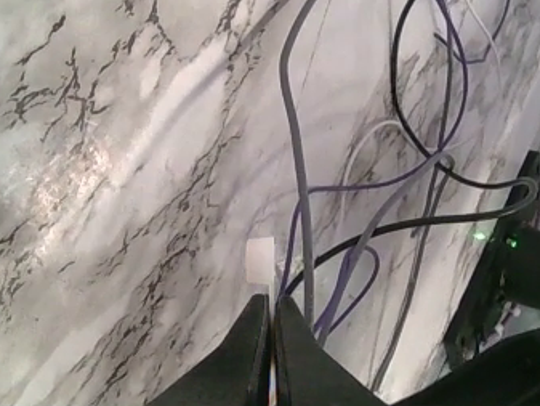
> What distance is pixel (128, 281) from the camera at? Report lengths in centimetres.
about 18.0 cm
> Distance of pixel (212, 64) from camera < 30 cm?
yes
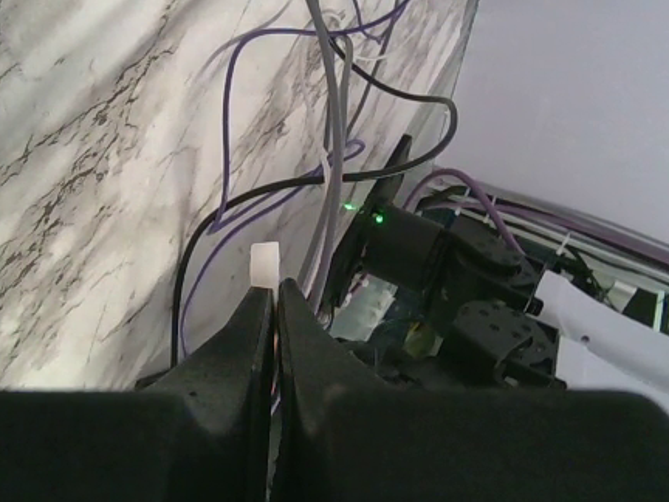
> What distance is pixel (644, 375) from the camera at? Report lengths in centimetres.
about 43.9 cm
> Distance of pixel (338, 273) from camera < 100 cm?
yes
